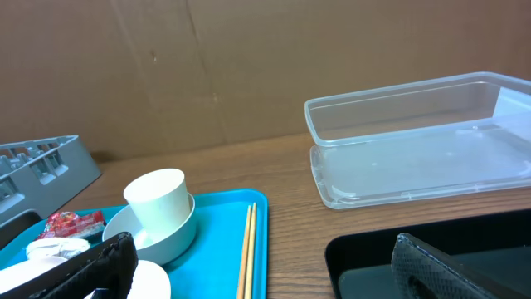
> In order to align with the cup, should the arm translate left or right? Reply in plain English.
The cup? left.
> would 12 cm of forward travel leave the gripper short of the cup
yes
